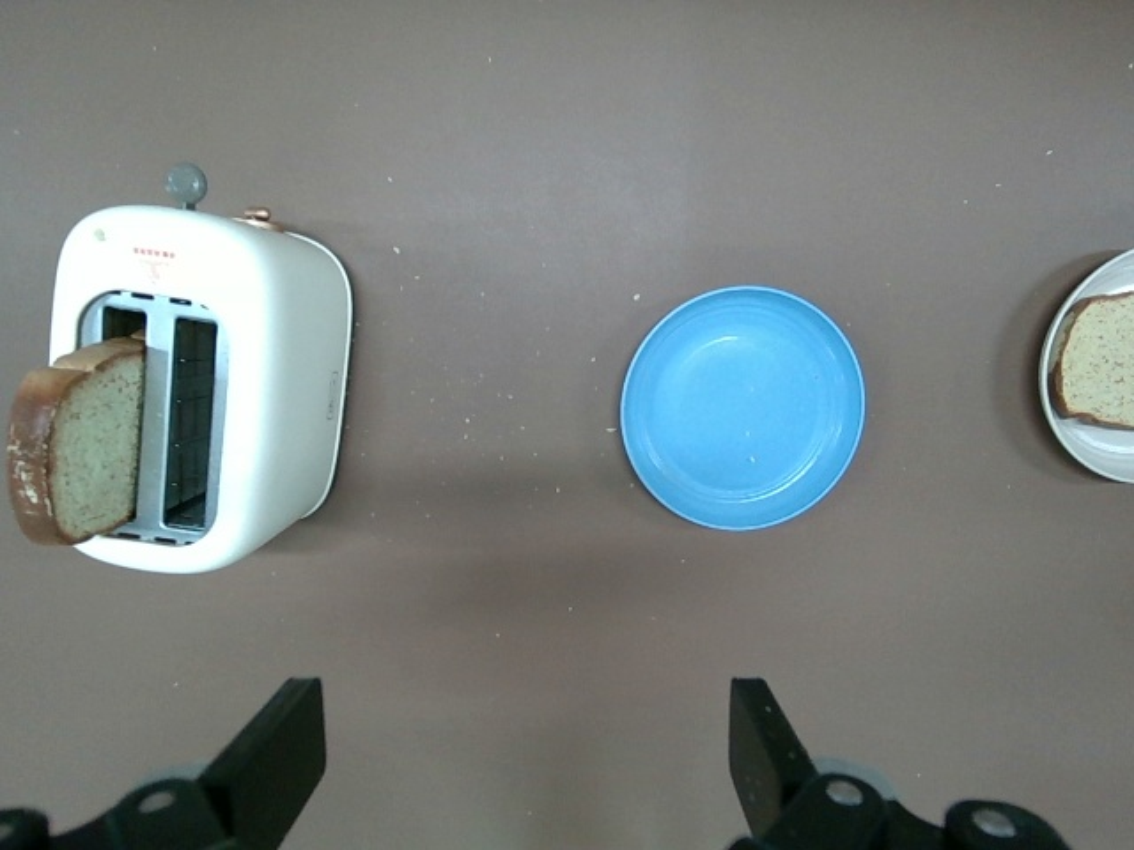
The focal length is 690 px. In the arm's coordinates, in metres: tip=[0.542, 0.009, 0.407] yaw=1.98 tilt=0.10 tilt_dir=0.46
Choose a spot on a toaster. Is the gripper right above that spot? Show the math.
Toaster: at (264, 408)
Going straight down, the gripper lands at: (557, 414)
Gap right in the picture ≈ -0.174 m
Gap up in the picture ≈ 0.033 m
Picture right, in the arm's axes = (cos(yaw), sin(yaw)) = (cos(1.98), sin(1.98)) = (-0.398, 0.917)
Picture up, in the arm's axes = (-sin(yaw), cos(yaw)) = (-0.917, -0.398)
Move = gap right · picture right + gap up · picture up = -0.174 · (-0.398, 0.917) + 0.033 · (-0.917, -0.398) = (0.039, -0.173) m
Goal = tip + move = (0.542, 0.009) + (0.039, -0.173) = (0.581, -0.164) m
Length of the move = √(0.039² + (-0.173)²) = 0.177 m
Lined up (within 0.02 m)? 0.177 ≥ 0.02, so no
